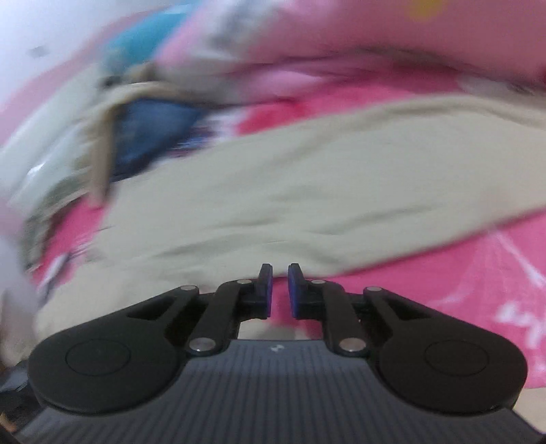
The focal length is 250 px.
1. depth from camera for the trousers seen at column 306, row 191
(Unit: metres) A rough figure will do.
I'd estimate 0.24 metres.
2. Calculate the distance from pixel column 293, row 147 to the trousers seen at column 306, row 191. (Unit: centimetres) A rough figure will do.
Best guess: 8 centimetres.
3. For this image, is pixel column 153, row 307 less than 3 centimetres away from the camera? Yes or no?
No.
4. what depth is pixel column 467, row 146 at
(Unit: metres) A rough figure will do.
Its depth is about 0.19 metres.
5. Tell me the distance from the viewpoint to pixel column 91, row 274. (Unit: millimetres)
About 318 millimetres from the camera.
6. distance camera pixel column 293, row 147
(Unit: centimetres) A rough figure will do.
It's roughly 30 centimetres from the lens.
